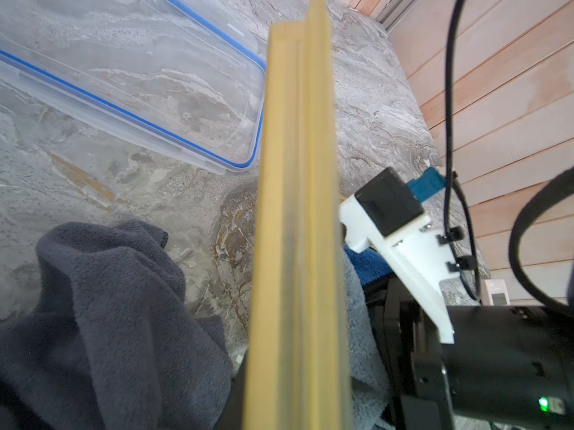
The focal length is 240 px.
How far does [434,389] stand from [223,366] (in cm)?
10.9

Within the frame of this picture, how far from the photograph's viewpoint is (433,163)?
0.48 m

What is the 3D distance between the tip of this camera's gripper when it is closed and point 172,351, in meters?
0.06

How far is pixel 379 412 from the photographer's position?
128 mm

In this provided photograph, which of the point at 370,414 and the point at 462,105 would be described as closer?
the point at 370,414

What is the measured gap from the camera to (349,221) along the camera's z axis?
139 millimetres

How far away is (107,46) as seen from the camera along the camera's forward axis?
0.651ft

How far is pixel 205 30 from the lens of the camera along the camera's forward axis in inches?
10.33

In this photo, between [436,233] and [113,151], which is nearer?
[436,233]

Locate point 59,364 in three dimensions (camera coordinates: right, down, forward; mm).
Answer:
(-106, 65, 106)

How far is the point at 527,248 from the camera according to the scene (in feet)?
1.63

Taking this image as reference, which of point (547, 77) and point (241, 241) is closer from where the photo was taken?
point (241, 241)

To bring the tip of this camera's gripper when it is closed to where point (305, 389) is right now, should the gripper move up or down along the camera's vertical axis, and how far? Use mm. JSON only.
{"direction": "up", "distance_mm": 18}

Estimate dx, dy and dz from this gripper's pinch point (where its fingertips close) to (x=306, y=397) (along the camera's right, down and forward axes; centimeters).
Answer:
(0.8, -1.6, -4.4)

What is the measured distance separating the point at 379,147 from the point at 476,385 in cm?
32.8

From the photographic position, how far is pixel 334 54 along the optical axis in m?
0.40

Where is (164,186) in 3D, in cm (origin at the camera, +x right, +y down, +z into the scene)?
(-9.9, -2.2, 19.2)

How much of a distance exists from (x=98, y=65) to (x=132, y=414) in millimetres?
231

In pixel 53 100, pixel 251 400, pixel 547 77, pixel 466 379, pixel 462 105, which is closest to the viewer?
pixel 251 400

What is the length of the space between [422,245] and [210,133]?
0.20 meters

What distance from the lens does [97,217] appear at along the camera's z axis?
16.1cm

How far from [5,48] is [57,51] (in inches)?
1.11

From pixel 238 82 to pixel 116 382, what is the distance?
266 mm

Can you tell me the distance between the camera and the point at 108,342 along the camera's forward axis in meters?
0.09

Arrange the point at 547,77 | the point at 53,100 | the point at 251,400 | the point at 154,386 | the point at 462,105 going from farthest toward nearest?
the point at 462,105
the point at 547,77
the point at 53,100
the point at 154,386
the point at 251,400

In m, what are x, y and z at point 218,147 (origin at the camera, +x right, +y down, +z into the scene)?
(-0.066, -0.061, 0.230)

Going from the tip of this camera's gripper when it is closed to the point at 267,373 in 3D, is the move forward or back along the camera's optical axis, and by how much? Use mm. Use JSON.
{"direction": "back", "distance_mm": 44}
